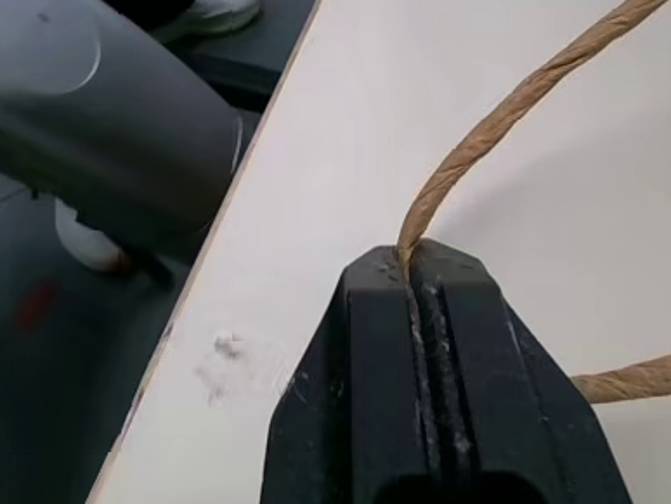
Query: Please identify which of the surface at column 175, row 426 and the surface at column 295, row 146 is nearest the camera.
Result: surface at column 175, row 426
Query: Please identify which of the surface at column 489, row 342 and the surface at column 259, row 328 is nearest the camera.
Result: surface at column 489, row 342
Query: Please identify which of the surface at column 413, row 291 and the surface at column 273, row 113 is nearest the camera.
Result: surface at column 413, row 291
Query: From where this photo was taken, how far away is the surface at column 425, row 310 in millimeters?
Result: 76
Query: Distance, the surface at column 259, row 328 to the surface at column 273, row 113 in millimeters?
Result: 47
